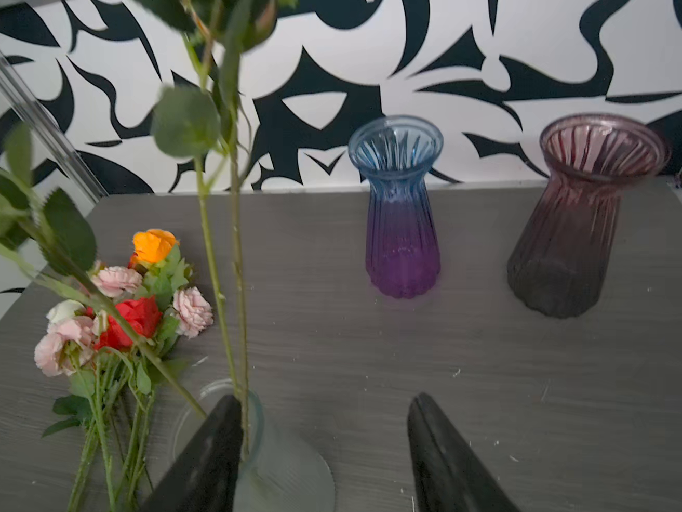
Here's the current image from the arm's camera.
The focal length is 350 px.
Seen through the front of a slide of this image, which side holds the vase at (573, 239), right or left?
[a] left
[b] right
=> b
Counting pixel columns from the left edge, does the vase come before the middle column?
[a] yes
[b] no
=> b
